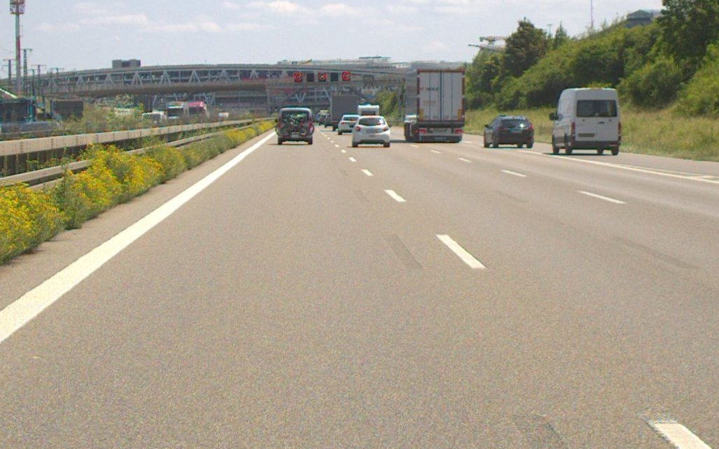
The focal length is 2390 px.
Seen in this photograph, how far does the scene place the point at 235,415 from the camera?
38.7 feet

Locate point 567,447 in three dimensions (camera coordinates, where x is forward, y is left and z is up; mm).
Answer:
(10770, -932, -992)

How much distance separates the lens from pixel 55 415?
11.6 m

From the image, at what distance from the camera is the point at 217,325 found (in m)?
16.5

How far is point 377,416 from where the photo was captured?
11716 mm

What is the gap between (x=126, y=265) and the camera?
22.6 m

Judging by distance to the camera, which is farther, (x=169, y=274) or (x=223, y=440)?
(x=169, y=274)

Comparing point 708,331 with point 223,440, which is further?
point 708,331

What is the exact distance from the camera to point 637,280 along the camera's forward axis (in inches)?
829

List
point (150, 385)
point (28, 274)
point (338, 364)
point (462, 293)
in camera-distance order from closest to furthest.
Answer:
point (150, 385), point (338, 364), point (462, 293), point (28, 274)

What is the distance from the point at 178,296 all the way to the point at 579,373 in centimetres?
583

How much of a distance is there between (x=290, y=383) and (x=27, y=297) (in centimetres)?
592

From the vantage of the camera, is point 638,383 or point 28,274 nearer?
point 638,383

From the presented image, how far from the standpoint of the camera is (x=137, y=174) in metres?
39.2

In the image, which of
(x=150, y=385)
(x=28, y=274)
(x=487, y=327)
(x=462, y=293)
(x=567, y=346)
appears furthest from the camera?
(x=28, y=274)

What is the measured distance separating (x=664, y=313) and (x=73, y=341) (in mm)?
4655

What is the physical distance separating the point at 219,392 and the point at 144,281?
808cm

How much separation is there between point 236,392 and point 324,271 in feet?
30.2

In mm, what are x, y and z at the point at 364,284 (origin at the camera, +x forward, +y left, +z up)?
(20407, -40, -510)

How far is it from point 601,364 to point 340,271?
26.0 ft

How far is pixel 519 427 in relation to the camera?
11.4m

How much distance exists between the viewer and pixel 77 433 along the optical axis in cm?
1108

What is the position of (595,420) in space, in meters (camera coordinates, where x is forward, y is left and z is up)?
(11.64, -1.15, -0.94)
